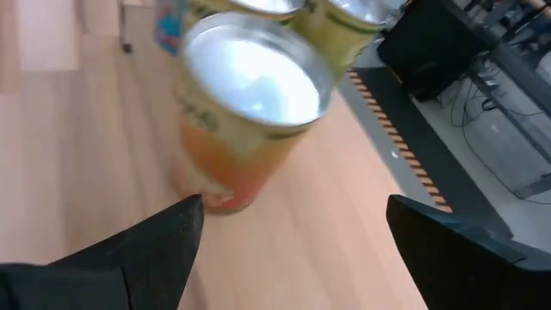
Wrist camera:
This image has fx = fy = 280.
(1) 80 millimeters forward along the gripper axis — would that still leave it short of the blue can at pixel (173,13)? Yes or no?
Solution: Yes
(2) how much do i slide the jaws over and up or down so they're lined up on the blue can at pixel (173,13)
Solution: Left 89 millimeters, then up 84 millimeters
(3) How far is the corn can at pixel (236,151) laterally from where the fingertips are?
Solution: Left 28 millimeters
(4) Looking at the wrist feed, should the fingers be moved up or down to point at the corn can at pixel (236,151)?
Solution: Up
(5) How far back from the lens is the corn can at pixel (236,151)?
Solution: 129 millimeters
